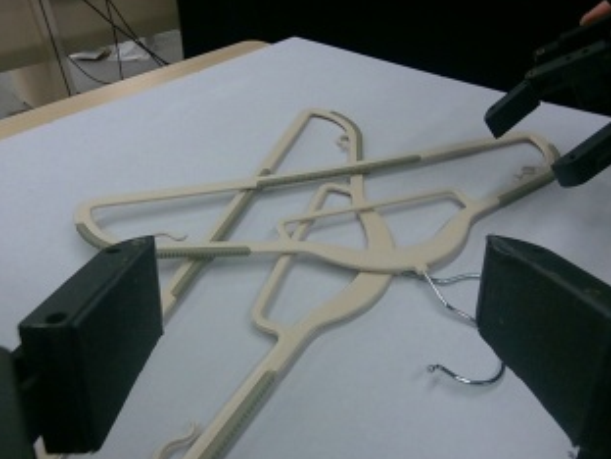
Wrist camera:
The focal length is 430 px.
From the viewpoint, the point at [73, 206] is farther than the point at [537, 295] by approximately 24.2cm.
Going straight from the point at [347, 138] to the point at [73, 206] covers 25.5cm.
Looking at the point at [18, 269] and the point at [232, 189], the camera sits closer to the point at [18, 269].
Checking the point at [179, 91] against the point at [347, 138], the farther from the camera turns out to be the point at [179, 91].
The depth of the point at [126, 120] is 43.8cm.
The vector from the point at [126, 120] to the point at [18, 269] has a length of 21.9cm.
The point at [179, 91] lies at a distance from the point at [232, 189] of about 22.3cm.
